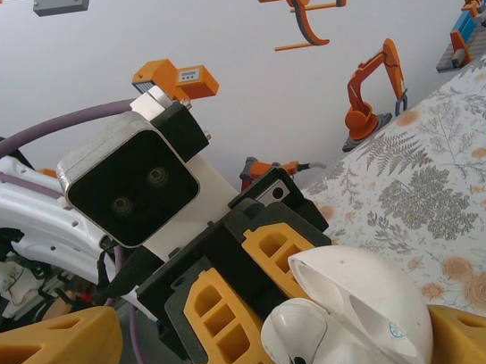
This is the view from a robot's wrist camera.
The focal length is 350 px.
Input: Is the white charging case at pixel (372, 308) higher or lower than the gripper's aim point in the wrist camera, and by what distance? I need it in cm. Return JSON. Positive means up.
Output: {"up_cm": 1.4}
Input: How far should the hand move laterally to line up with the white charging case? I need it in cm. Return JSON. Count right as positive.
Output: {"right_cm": 2.4}
